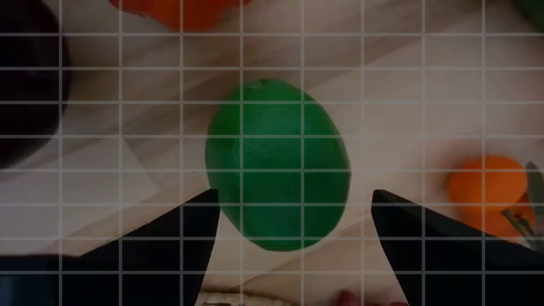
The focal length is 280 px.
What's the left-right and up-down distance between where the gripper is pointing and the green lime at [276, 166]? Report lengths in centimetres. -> left by 0.9, up by 1.4
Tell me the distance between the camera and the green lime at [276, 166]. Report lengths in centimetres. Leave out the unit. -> 10.9
